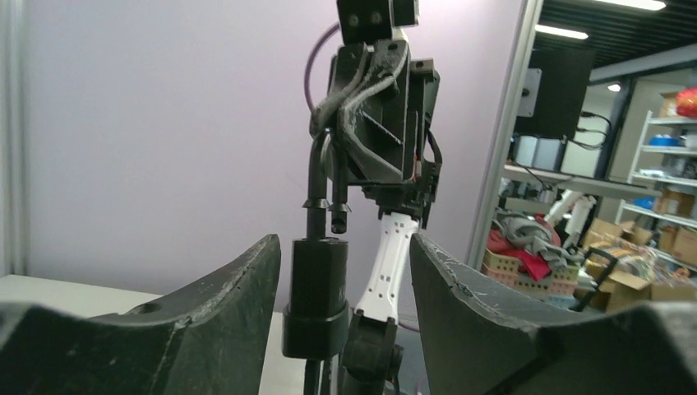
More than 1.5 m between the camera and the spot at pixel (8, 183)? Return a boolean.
false
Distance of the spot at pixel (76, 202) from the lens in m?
0.786 m
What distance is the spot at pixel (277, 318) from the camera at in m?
0.769 m
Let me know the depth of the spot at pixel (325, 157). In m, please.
0.162 m
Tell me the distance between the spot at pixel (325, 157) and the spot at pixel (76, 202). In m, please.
0.871 m
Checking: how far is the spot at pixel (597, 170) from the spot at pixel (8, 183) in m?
5.475 m
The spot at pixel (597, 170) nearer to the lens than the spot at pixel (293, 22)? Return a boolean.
false
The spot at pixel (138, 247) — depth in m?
0.808 m
